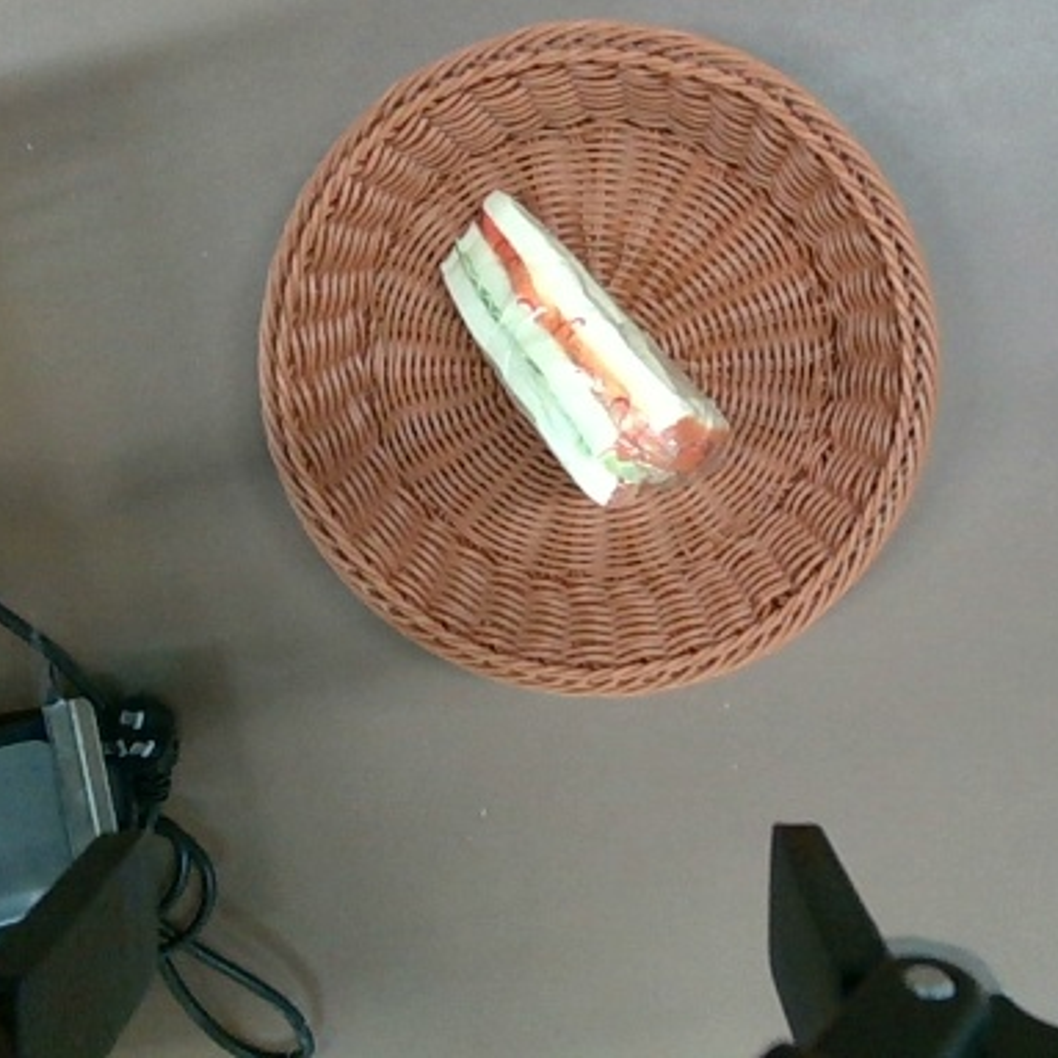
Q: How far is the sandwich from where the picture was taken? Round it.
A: 44 cm
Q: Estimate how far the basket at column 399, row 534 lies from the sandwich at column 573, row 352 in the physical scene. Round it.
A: 13 cm
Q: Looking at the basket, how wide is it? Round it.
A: 30 cm
